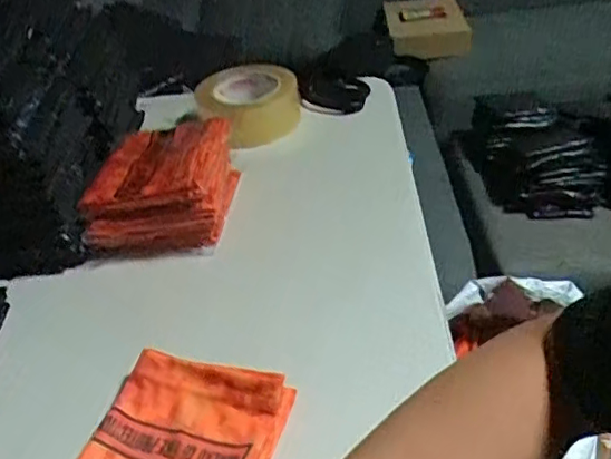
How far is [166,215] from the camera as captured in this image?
0.573 meters

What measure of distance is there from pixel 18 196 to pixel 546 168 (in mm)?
1049

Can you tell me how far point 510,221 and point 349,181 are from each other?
70.0 cm

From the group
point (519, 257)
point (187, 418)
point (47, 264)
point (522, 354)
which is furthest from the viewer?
point (519, 257)

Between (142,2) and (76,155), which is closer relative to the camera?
(76,155)

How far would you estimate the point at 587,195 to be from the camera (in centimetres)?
132.4

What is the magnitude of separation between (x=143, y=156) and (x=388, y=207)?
28.0 centimetres

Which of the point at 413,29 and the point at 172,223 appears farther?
the point at 413,29

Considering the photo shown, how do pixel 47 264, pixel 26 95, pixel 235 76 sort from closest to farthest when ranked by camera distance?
pixel 26 95, pixel 47 264, pixel 235 76

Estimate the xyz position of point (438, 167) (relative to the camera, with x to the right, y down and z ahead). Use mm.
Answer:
(260, -121, 1253)

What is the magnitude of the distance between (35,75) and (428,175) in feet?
2.593

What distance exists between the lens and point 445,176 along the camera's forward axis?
4.102 feet

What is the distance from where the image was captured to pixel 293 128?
781mm

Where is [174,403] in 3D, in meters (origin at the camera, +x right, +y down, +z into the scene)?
(-0.091, 0.122, 0.448)

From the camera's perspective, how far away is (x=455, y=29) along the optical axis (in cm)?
176.9

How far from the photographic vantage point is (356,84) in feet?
2.688

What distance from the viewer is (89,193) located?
0.600 meters

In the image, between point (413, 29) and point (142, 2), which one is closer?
point (142, 2)

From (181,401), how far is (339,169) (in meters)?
0.391

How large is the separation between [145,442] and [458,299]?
0.579 meters

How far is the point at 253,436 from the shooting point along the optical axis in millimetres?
413

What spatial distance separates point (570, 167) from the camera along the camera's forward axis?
1.302 meters

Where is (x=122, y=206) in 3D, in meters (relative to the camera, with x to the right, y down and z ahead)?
(-0.165, -0.021, 0.577)
